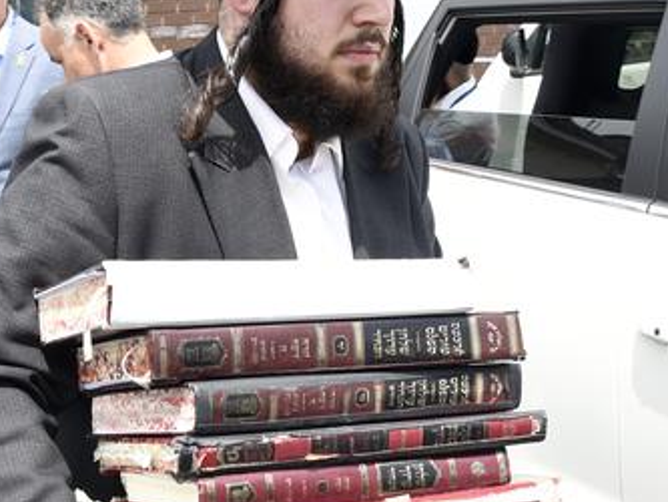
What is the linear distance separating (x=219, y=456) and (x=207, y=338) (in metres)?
0.11

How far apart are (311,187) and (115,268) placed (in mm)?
469

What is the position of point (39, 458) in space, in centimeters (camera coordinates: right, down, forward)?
(-30, 21, 129)

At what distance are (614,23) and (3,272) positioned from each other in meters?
2.05

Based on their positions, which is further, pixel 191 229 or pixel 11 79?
pixel 11 79

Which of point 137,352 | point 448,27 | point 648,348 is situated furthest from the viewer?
point 448,27

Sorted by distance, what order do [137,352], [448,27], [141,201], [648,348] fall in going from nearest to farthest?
[137,352], [141,201], [648,348], [448,27]

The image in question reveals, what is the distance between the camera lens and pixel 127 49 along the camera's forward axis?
383 cm

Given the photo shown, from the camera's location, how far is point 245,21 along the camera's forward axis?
1.50 m

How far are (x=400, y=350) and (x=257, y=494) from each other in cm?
21

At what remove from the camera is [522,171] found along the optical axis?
10.7 ft

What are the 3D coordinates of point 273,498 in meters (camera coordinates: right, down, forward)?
(-0.06, 0.23, 1.20)

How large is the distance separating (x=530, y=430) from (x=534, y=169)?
1.92 m

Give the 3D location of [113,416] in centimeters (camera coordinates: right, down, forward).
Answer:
(-22, 17, 130)

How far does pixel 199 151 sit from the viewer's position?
1.48 m

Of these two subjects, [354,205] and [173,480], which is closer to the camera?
[173,480]

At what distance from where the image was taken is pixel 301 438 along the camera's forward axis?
4.01 ft

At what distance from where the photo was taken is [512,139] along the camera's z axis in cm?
340

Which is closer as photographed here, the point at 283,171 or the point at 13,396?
the point at 13,396

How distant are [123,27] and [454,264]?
2636 mm

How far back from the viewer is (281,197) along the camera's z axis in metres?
1.53

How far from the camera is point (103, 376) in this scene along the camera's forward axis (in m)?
1.27

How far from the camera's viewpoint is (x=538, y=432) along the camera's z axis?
4.59ft
